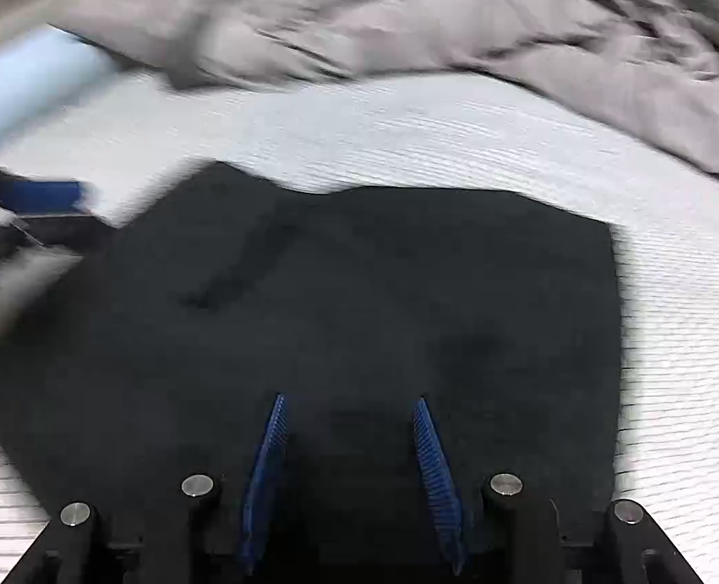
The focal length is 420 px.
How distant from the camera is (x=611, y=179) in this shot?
328 millimetres

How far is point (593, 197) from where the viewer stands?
0.31 metres

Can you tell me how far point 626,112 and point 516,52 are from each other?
0.530ft

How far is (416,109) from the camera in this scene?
17.07 inches

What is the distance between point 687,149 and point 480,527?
0.52 m

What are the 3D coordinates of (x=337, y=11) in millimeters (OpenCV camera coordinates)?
(-30, -419, 529)

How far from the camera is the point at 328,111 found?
17.19 inches

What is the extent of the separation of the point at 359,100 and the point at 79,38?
652 mm

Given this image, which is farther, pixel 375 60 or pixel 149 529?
pixel 375 60

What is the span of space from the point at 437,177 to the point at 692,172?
0.31 meters

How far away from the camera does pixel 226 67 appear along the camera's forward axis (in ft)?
1.65

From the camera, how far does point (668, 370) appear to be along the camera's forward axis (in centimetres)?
18.6

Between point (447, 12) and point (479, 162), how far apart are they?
28.8 centimetres

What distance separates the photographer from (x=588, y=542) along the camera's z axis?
58mm

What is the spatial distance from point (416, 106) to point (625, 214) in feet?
0.85

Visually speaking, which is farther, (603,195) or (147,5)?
(147,5)

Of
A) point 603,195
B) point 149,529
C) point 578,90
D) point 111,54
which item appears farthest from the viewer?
point 111,54

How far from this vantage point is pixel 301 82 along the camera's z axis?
502mm

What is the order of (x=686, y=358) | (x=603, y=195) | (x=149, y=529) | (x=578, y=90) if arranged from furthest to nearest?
(x=578, y=90)
(x=603, y=195)
(x=686, y=358)
(x=149, y=529)

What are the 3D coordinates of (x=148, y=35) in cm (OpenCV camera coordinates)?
(-36.5, -45.3, 57.2)

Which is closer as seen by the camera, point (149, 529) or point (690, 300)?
point (149, 529)

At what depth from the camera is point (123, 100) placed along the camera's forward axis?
55.0cm

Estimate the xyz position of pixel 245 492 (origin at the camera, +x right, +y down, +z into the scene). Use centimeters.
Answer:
(-2.2, 3.8, 7.2)
